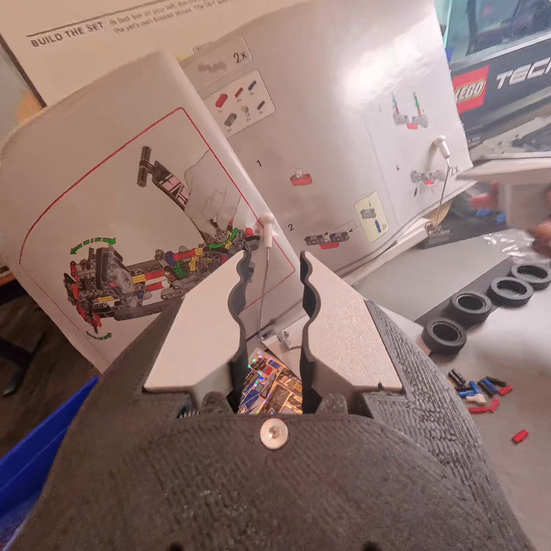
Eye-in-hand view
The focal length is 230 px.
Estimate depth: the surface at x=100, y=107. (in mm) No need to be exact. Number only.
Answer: 133
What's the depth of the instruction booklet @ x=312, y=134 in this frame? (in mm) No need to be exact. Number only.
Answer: 180
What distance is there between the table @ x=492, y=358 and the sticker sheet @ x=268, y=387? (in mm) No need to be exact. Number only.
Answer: 277
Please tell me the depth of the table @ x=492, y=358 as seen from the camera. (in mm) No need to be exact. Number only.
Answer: 274
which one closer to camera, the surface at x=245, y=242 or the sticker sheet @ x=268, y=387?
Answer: surface at x=245, y=242
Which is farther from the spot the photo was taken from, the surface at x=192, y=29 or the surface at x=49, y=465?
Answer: surface at x=49, y=465
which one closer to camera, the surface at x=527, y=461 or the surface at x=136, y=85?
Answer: surface at x=136, y=85
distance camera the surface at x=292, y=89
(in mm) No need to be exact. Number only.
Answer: 170
